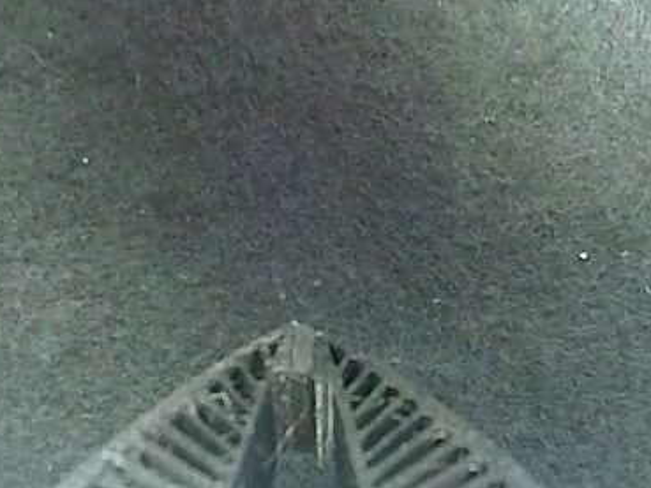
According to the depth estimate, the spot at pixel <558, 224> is 0.150 m from the camera.
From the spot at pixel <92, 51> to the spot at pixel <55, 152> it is 0.020 m.
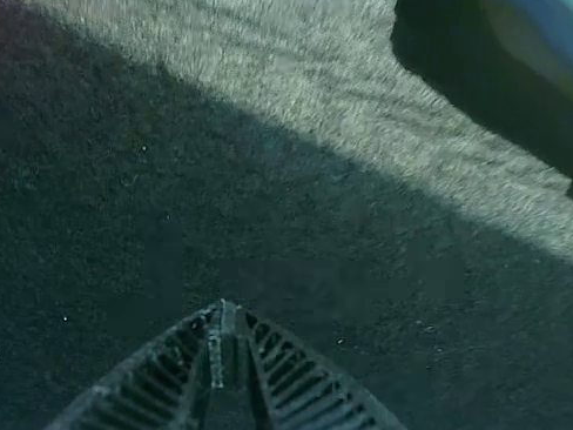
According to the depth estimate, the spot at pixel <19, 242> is 0.202 m from the camera.
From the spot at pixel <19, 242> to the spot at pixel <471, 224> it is 0.188 m.
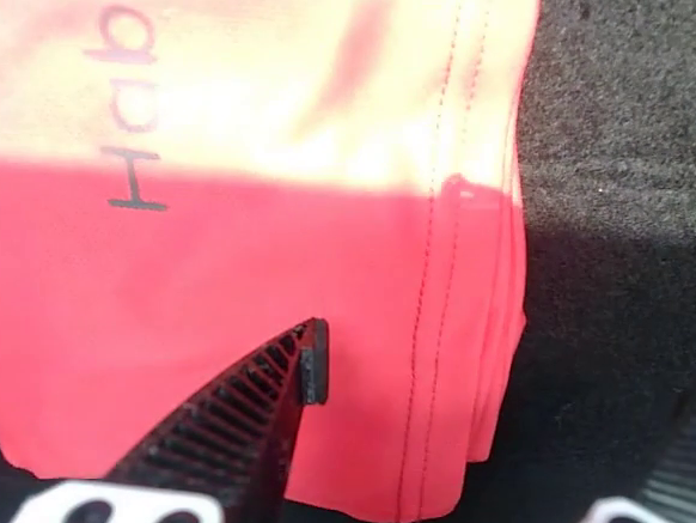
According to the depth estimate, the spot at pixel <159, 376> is 0.169 m from the camera.
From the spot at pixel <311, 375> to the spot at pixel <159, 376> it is 0.065 m.
